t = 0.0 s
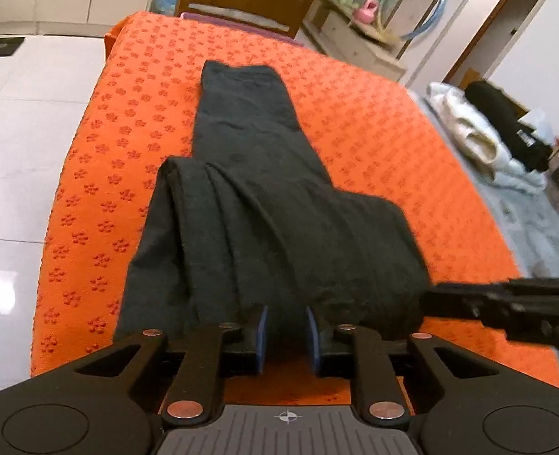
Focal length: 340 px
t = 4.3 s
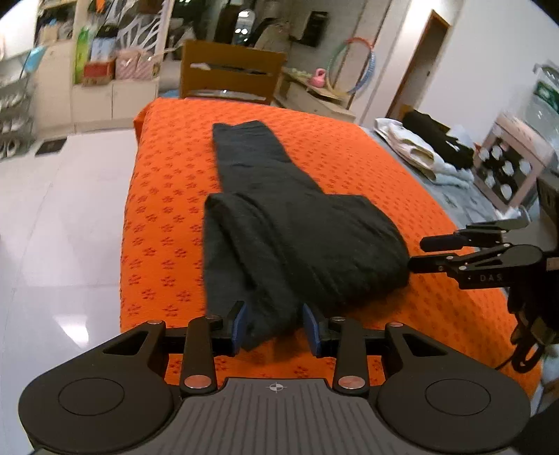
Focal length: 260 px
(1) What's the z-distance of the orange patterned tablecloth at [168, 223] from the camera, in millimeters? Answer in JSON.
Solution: {"value_mm": 236}
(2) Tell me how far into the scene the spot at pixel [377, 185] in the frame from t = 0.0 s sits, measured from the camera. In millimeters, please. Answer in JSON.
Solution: {"value_mm": 369}
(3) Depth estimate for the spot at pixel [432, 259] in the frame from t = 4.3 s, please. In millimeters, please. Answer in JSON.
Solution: {"value_mm": 222}
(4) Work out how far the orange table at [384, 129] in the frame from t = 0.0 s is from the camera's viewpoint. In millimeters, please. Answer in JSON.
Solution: {"value_mm": 473}
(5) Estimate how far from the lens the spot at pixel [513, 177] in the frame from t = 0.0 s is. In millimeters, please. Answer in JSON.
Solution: {"value_mm": 565}
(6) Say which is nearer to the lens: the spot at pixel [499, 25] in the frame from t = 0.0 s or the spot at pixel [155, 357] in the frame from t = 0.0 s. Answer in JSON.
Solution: {"value": "spot at pixel [155, 357] in the frame from t = 0.0 s"}
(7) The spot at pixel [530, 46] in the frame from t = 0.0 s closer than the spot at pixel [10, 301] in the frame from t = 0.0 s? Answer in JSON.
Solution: {"value": false}
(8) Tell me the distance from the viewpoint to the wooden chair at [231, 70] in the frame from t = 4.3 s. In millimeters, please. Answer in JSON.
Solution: {"value_mm": 866}
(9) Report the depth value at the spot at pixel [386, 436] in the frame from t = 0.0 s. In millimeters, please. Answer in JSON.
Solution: {"value_mm": 49}
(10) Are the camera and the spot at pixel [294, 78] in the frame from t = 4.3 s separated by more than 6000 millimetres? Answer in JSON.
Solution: {"value": false}
